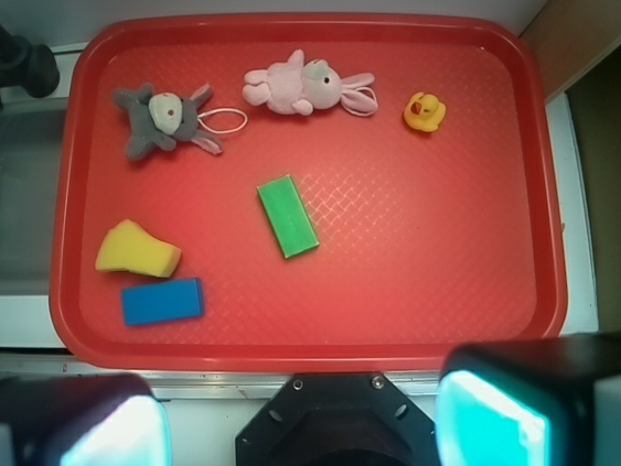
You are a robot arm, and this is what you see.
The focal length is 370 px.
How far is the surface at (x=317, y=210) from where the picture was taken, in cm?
29.3 cm
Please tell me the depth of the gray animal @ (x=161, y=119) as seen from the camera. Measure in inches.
10.6 in
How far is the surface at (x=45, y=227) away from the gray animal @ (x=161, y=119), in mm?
141 mm
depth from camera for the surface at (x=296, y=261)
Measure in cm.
28.7 cm
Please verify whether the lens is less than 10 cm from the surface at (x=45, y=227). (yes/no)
no
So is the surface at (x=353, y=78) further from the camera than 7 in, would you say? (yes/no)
yes
